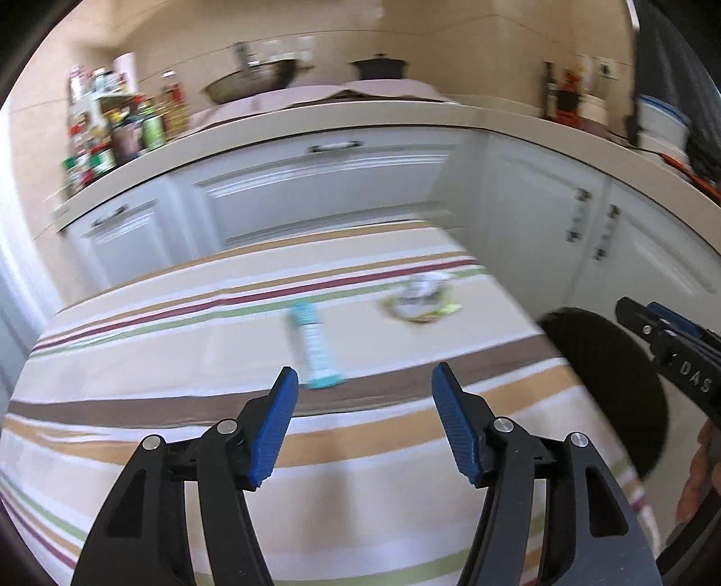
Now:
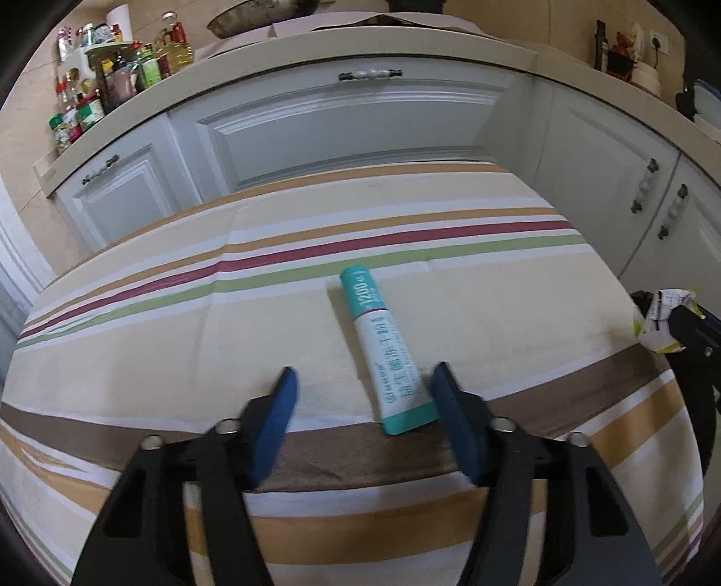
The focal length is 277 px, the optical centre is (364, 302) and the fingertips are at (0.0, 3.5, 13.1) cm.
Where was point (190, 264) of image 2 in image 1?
[194, 301]
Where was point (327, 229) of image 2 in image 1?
[303, 276]
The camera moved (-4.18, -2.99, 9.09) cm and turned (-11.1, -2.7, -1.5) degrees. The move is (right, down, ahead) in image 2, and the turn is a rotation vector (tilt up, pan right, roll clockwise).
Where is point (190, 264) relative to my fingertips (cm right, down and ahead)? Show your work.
In image 1: (194, 301)
Lens distortion: too large to triangulate
Depth ≈ 19.0 cm
Right of the camera ≈ -14.0 cm
Down from the camera ≈ -3.1 cm
Offset = (right, down, depth) - fingertips = (-14.0, -3.1, 19.0) - (0.0, 3.5, 13.1) = (-14.0, -6.6, 5.9) cm
Between the fingers? no
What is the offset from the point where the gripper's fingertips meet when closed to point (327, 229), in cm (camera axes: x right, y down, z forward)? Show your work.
In image 1: (303, 276)
Lens distortion: too large to triangulate
Depth ≈ 19.8 cm
Right of the camera ≈ -2.7 cm
Down from the camera ≈ -5.4 cm
Offset = (right, down, depth) - fingertips = (-2.7, -5.4, 19.8) - (0.0, 3.5, 13.1) = (-2.7, -8.9, 6.7) cm
Between the fingers? no
